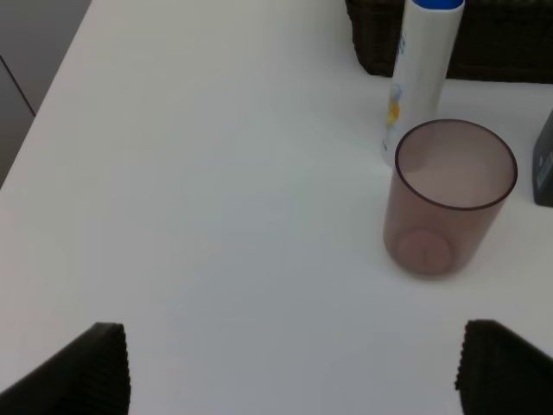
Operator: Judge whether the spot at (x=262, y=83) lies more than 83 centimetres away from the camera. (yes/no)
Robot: no
